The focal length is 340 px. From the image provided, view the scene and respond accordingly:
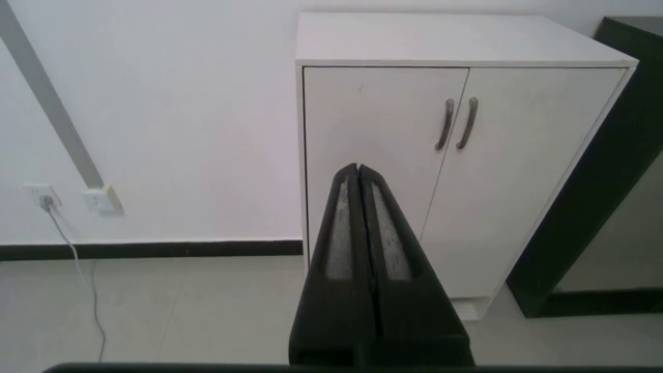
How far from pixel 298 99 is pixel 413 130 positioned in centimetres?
18.9

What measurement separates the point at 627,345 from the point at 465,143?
35.63 inches

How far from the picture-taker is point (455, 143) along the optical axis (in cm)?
56.2

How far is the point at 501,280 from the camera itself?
2.751 ft

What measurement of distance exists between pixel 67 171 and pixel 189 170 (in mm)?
311

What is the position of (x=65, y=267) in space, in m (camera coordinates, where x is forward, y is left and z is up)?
(1.079, 0.840, -0.244)

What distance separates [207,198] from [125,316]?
0.415m

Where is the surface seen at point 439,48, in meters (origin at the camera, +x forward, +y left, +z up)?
(0.503, -0.163, 0.212)

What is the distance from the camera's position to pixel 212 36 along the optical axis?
68.5 centimetres

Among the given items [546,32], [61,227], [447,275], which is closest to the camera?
[546,32]

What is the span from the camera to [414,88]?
1.607 feet

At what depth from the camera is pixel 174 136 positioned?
828 millimetres

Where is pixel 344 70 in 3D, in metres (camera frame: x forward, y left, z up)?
(0.463, -0.020, 0.164)

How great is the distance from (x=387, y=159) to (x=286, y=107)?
1.089 ft

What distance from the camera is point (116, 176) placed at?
89.6 centimetres

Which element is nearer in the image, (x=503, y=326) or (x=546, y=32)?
(x=546, y=32)

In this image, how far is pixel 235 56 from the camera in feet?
2.337

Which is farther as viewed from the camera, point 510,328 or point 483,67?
point 510,328

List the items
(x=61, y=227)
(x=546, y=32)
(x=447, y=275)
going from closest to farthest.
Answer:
(x=546, y=32)
(x=447, y=275)
(x=61, y=227)

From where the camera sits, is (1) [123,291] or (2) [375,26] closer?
(2) [375,26]

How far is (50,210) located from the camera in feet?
3.138

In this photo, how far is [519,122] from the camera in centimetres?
54.5

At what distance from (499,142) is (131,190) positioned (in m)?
0.905
